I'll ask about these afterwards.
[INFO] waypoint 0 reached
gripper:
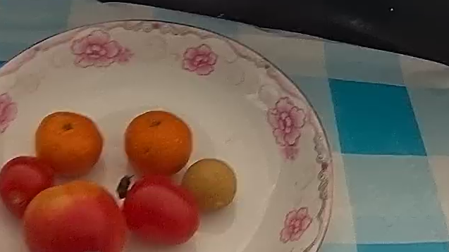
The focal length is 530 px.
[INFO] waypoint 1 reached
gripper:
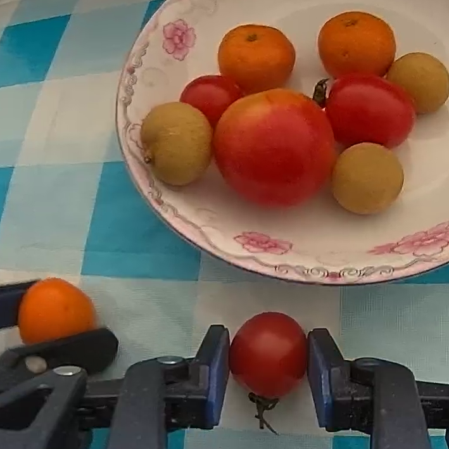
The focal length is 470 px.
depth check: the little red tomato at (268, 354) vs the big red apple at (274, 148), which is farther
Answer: It's the big red apple.
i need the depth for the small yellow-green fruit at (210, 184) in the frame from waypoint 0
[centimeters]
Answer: The small yellow-green fruit at (210, 184) in the frame from waypoint 0 sits about 23.7 centimetres away.
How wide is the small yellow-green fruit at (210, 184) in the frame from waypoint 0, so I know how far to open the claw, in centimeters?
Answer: I'd say 2.3 centimetres.
